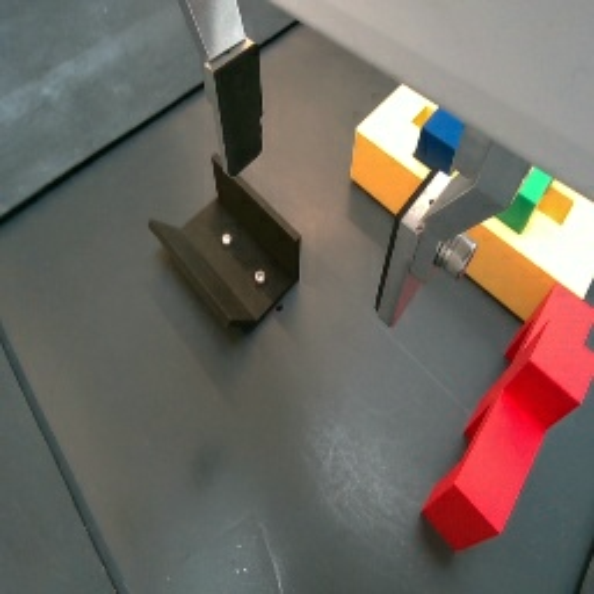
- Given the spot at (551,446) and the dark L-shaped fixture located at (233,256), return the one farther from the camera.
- the dark L-shaped fixture located at (233,256)
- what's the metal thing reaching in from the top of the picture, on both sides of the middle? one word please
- gripper
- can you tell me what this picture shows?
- a robot gripper is over a dark grey surface with a black angled bracket, a red blocky piece, and a yellow block holding blue and green pieces.
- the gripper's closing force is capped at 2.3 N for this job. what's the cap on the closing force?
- the closing force is capped at 2.3 N.
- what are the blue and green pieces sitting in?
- they're sitting in the yellow block.
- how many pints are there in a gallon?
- 8 pints
